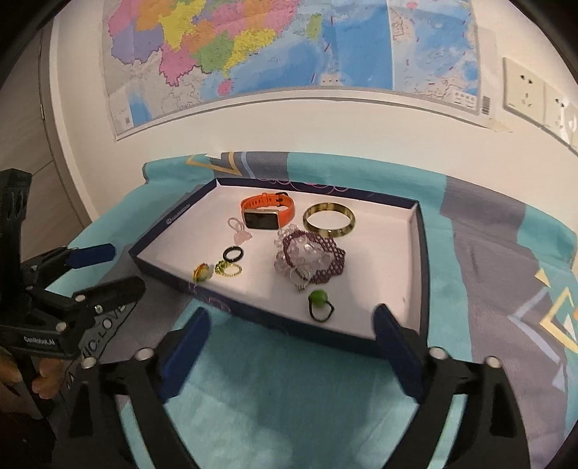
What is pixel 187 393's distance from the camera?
0.418 feet

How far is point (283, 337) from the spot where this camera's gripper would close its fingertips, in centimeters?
4.5

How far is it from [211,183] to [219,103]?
6.64 inches

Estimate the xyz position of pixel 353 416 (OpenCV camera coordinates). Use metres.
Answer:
(0.041, 0.108, 0.109)

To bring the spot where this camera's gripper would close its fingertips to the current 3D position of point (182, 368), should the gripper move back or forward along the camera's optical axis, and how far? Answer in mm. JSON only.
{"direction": "back", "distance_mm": 58}

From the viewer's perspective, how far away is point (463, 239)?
211 mm

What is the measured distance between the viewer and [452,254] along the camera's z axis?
20.0cm

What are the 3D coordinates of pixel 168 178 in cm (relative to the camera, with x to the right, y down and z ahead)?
(-29.8, -17.6, 46.4)

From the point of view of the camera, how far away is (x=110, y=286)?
0.103 metres

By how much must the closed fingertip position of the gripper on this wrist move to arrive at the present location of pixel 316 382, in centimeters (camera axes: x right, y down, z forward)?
(1.7, 5.5, 0.2)

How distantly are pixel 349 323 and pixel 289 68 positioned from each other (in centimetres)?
35.0

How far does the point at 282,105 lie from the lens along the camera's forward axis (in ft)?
0.993

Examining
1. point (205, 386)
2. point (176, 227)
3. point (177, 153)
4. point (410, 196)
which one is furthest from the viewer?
point (177, 153)

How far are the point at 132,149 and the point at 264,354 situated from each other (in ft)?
2.289

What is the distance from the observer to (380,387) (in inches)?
4.77

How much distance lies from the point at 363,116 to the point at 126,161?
2.341ft

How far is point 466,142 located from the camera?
0.217 meters

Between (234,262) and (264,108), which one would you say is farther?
(264,108)

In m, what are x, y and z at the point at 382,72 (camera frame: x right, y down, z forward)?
(0.126, -0.244, 0.212)

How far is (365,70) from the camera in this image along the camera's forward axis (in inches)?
8.64

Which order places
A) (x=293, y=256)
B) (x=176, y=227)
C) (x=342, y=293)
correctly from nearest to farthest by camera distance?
(x=342, y=293) < (x=293, y=256) < (x=176, y=227)

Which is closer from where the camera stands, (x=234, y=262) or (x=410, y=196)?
(x=234, y=262)

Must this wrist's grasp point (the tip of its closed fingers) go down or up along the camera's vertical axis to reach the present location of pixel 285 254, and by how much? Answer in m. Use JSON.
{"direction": "up", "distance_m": 0.032}

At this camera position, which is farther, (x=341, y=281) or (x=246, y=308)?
(x=341, y=281)

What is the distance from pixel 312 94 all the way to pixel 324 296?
29.0 cm

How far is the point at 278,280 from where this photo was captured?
202mm

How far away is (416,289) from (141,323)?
259 millimetres
